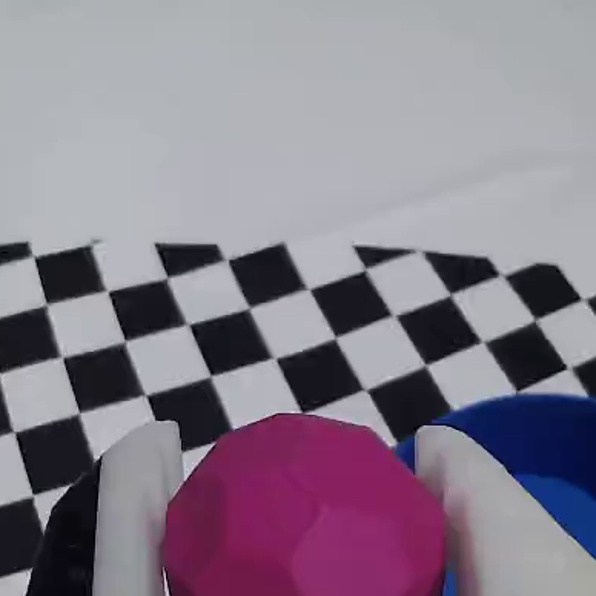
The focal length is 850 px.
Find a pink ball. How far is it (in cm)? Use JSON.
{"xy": [303, 552], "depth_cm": 8.2}
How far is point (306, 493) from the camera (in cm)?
8.7
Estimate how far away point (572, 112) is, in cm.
32.5
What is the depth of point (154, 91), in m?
0.318
